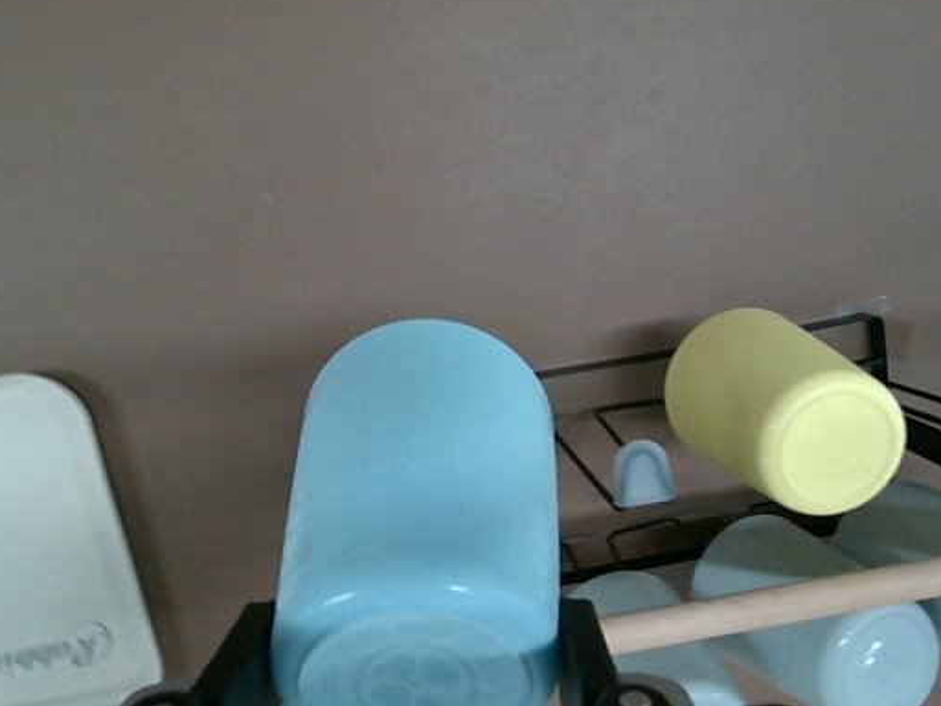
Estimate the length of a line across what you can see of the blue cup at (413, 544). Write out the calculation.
Real span: about 5.8 cm
Edges: (284, 541), (560, 548)
Span in the image = sqrt((560 - 284)^2 + (548 - 541)^2) = 276 px
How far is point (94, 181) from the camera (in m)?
0.382
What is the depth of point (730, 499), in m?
0.435
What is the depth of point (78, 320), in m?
0.396
